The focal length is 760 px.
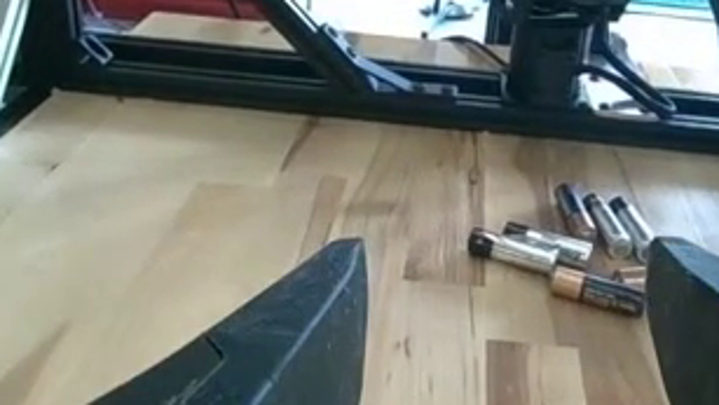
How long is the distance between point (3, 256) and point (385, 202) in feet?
0.67

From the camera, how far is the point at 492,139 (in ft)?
1.76

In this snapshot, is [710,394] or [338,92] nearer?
[710,394]

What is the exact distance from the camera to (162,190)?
466mm

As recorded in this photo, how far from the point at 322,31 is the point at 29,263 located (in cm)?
23.9

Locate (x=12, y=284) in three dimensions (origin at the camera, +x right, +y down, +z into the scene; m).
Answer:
(-0.165, 0.038, 0.390)

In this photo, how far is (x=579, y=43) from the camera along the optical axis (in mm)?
518

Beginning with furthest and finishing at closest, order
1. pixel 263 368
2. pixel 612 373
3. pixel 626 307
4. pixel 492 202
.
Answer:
pixel 492 202 → pixel 626 307 → pixel 612 373 → pixel 263 368

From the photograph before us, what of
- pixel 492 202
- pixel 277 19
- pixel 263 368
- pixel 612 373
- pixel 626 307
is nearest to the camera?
pixel 263 368

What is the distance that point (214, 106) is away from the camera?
1.850 feet

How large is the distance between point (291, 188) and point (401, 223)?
0.07m

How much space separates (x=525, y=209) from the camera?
1.512 feet

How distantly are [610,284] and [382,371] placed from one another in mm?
127

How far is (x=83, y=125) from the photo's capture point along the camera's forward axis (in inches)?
20.91

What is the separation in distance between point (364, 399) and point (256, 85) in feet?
0.96

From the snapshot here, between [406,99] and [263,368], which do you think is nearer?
[263,368]

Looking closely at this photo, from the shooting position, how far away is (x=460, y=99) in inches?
21.54

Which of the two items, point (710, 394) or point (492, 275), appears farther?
point (492, 275)

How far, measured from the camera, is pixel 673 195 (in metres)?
0.48

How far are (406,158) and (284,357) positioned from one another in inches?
17.40

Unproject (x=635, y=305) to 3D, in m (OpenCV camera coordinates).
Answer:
(0.141, 0.052, 0.378)

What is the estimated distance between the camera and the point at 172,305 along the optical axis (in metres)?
0.38

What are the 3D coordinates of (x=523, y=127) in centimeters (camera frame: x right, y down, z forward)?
(12.0, -5.5, 54.1)
